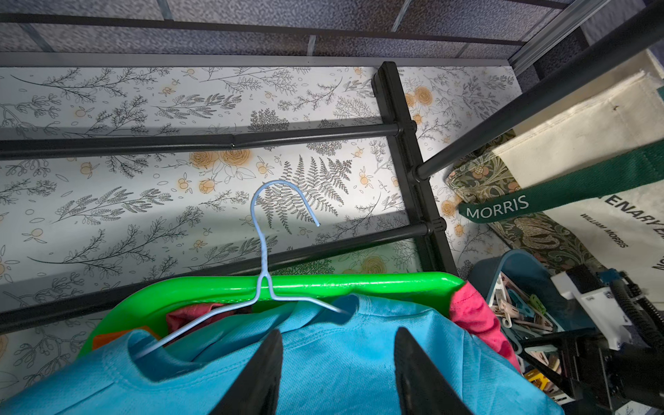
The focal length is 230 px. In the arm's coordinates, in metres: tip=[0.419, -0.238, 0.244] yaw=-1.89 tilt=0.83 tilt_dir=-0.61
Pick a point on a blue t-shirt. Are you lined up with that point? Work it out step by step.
Blue t-shirt: at (460, 359)
Going straight down, the gripper lands at: (292, 308)
Offset right in the picture ≈ 0.154 m
Offset up in the picture ≈ -0.042 m
Picture right, in the arm's axes = (cos(yaw), sin(yaw)) = (cos(-1.89), sin(-1.89)) = (-0.314, -0.949)
Picture up, in the arm's axes = (-sin(yaw), cos(yaw)) = (0.949, -0.314)
Move = offset right × picture right + offset up × picture up = 0.154 × (-0.314, -0.949) + (-0.042) × (0.949, -0.314) = (-0.088, -0.133) m
New position = tip + move = (0.419, -0.238) + (-0.088, -0.133) = (0.331, -0.371) m
Distance to move = √((-0.088)² + (-0.133)²) = 0.159 m
Lined up (within 0.02 m)? 0.159 ≥ 0.02, so no
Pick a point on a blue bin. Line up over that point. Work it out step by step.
Blue bin: at (520, 262)
Going straight down, the gripper lands at: (292, 308)
Offset right in the picture ≈ 0.353 m
Offset up in the picture ≈ 0.053 m
Picture right, in the arm's axes = (cos(yaw), sin(yaw)) = (cos(-1.89), sin(-1.89)) = (-0.314, -0.949)
Picture up, in the arm's axes = (-sin(yaw), cos(yaw)) = (0.949, -0.314)
Move = offset right × picture right + offset up × picture up = 0.353 × (-0.314, -0.949) + 0.053 × (0.949, -0.314) = (-0.061, -0.352) m
New position = tip + move = (0.419, -0.238) + (-0.061, -0.352) = (0.358, -0.590) m
Distance to move = √((-0.061)² + (-0.352)²) = 0.357 m
Lined up to begin with (within 0.02 m)? 0.357 ≥ 0.02, so no
